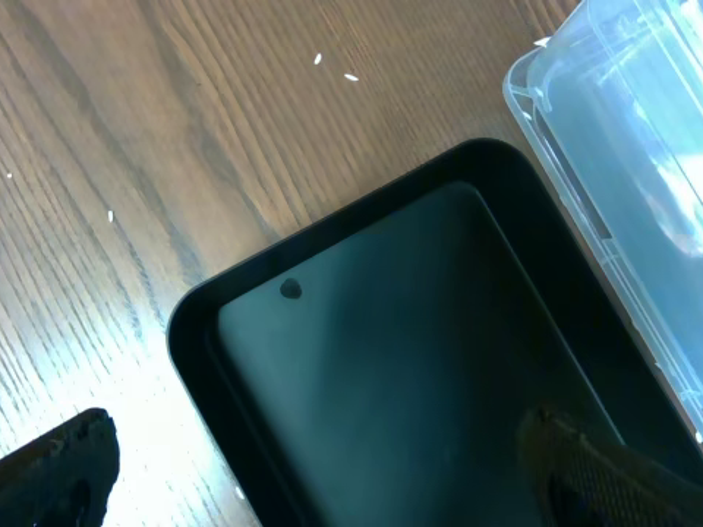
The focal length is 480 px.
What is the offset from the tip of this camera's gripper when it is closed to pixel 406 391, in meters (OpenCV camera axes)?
(0.037, 0.034, 0.160)

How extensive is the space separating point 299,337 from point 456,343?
8.4 cm

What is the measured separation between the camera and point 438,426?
0.255 meters

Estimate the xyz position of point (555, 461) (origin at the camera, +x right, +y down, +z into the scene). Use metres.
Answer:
(0.033, 0.033, 0.080)

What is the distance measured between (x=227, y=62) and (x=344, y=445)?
0.218m

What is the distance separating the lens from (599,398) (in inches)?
10.54

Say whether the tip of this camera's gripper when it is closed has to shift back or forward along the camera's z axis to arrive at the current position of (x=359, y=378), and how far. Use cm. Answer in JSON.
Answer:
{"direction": "forward", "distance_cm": 15.7}

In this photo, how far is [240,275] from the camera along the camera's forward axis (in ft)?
0.731

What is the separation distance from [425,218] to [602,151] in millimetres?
111

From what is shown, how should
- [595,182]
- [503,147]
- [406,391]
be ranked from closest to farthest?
[503,147]
[406,391]
[595,182]

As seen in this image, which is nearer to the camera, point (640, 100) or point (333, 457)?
point (333, 457)

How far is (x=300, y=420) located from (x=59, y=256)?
154mm

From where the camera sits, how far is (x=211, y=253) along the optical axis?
25.0 cm

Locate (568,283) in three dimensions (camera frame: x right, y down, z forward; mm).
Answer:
(110, 10, 250)

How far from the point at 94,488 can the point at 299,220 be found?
18.6 cm

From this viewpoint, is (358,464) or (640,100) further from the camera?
(640,100)

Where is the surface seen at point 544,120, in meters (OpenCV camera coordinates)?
(0.109, -0.082, 0.280)

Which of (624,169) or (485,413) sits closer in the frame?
(485,413)

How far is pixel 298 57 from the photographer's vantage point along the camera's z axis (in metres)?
0.267

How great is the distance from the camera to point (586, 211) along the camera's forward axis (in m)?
0.277

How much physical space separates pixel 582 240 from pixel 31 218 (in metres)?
0.300

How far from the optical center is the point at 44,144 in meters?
0.243

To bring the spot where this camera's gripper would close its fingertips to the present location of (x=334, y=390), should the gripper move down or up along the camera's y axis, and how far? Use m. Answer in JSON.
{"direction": "down", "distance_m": 0.032}

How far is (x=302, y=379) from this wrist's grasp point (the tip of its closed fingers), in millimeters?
156

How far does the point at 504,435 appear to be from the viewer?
25.9 cm

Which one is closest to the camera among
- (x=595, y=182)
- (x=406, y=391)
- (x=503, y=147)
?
(x=503, y=147)

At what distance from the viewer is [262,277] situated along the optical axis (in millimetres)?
241
